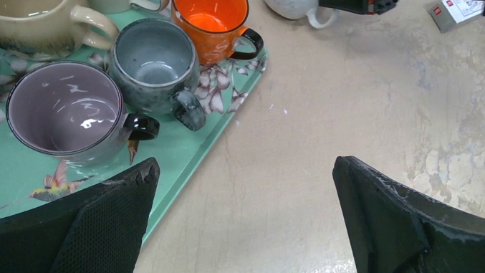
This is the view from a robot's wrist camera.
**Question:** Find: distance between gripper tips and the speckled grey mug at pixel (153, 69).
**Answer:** 28.0 centimeters

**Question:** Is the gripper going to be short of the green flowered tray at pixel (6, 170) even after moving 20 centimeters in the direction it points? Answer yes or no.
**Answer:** no

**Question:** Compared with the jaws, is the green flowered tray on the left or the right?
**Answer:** left

